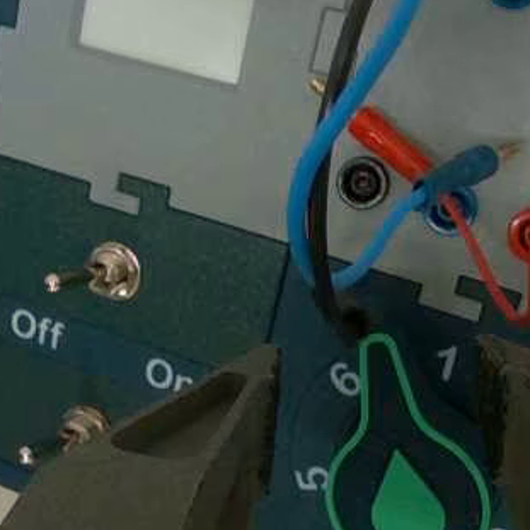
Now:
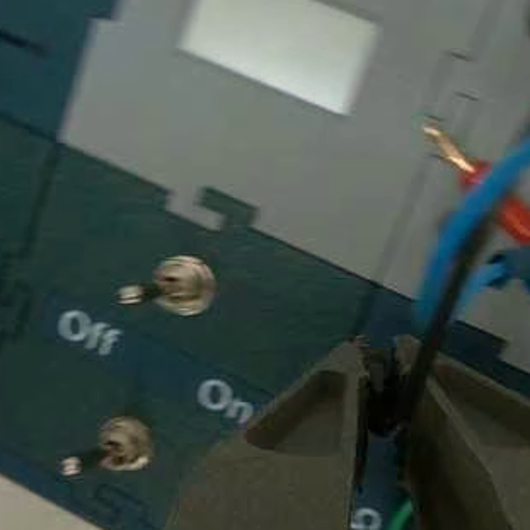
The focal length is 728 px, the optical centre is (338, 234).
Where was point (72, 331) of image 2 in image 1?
[22, 330]
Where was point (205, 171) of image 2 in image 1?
[119, 158]
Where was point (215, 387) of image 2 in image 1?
[158, 366]
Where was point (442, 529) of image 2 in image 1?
on the gripper
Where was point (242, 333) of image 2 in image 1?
[175, 310]
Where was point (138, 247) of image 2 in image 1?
[69, 241]
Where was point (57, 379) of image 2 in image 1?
[15, 377]
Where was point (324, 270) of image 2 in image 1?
[240, 237]
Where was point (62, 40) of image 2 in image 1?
out of view
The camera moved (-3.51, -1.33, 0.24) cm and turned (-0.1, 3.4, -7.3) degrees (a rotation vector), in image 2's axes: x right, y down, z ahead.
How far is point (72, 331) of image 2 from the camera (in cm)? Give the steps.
In image 1: (22, 330)
Lens distortion: small
Without the rotation = (22, 330) rotated by (0.1, -3.4, 7.3) degrees = (-41, 287)
Parallax in x = -41 - 72 = -113 px
Pixels from centre = -41 - 338 = -379 px
Depth = (focal length · move right - pixels from centre · move ahead) / parallax = (728 · (-3.51) - (-379) · 0.24) / (-113) = (-2555.28 - (-90.96)) / (-113) = -2464.32 / (-113) = 21.8 cm
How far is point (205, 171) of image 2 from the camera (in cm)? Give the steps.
In image 1: (119, 158)
Lens distortion: small
Without the rotation = (119, 158) rotated by (0.1, -3.4, 7.3) degrees = (83, 125)
Parallax in x = 83 - 205 = -122 px
Pixels from centre = 83 - 338 = -255 px
Depth = (focal length · move right - pixels from centre · move ahead) / parallax = (728 · (-3.51) - (-255) · 0.24) / (-122) = (-2555.28 - (-61.2)) / (-122) = -2494.08 / (-122) = 20.4 cm
